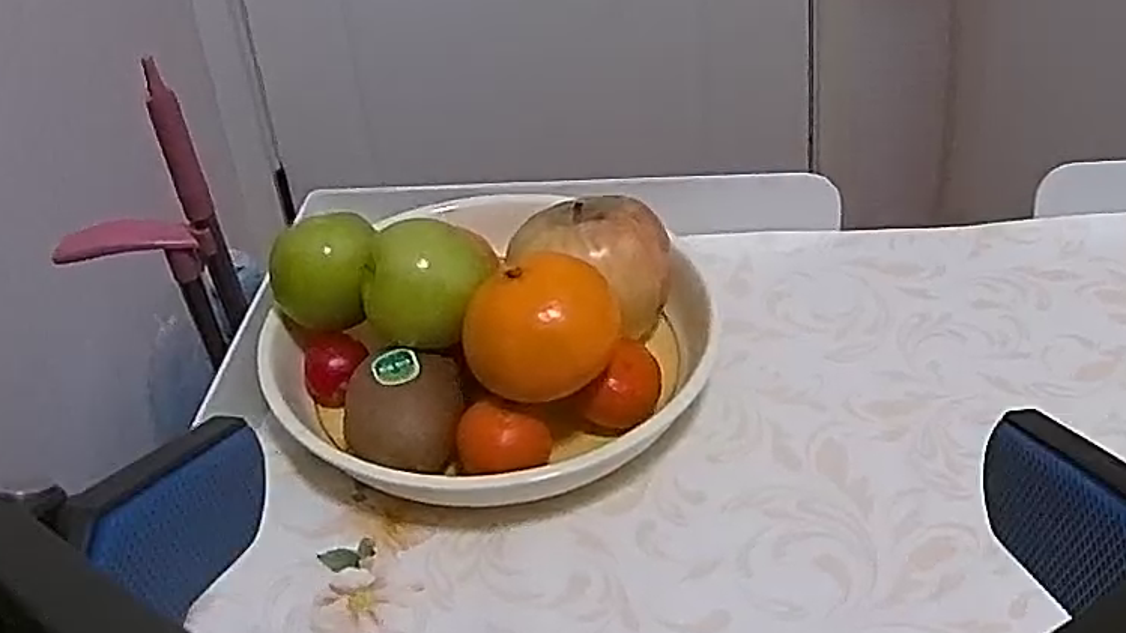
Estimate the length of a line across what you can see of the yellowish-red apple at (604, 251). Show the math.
True size ≈ 6.7 cm
Endpoints: (540, 211), (668, 292)
Size in pixels = sqrt((668 - 540)^2 + (292 - 211)^2) = 151 px
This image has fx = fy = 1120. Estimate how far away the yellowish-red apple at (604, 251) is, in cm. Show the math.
Depth = focal length * true size / size in pixels = 1120 * 6.7 / 151 = 49.7 cm
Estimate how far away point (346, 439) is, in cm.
42.9
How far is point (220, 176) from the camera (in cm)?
153.4
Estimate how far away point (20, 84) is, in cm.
103.2
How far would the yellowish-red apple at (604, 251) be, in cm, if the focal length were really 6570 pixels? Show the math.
Depth = focal length * true size / size in pixels = 6570 * 6.7 / 151 = 291.5 cm
